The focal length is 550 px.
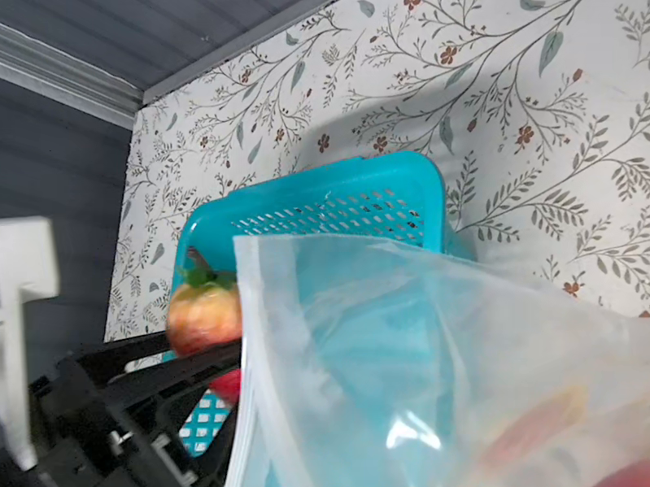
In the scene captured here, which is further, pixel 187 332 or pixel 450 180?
pixel 450 180

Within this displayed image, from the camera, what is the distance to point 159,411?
8.93 inches

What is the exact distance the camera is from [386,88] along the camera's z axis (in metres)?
0.494

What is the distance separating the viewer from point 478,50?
428 mm

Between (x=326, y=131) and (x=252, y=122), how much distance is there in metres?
0.125

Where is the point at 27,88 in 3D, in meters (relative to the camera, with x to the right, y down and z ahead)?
(-0.389, -0.193, 0.806)

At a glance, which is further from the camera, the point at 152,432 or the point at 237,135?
the point at 237,135

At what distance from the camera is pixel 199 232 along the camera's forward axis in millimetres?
461

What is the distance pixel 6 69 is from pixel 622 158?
2.496 ft

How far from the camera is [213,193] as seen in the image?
2.156 feet

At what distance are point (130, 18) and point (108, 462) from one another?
1.998 ft

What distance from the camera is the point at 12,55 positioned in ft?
2.561

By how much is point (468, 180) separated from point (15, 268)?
0.971ft

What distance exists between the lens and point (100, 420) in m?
0.243

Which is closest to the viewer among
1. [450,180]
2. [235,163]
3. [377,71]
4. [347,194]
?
[347,194]

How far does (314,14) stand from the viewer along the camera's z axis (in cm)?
59.1

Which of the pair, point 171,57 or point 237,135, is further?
point 171,57

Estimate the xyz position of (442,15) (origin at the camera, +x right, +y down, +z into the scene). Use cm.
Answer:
(10.2, -18.2, 46.3)

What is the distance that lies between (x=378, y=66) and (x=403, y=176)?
21.4 centimetres

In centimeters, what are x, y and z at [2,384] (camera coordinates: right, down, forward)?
(-12.1, 5.1, 23.0)

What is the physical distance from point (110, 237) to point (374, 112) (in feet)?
1.670

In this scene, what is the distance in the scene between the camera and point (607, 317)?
28.0 cm

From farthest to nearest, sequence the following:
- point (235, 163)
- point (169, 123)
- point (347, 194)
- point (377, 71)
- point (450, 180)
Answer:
point (169, 123) → point (235, 163) → point (377, 71) → point (450, 180) → point (347, 194)
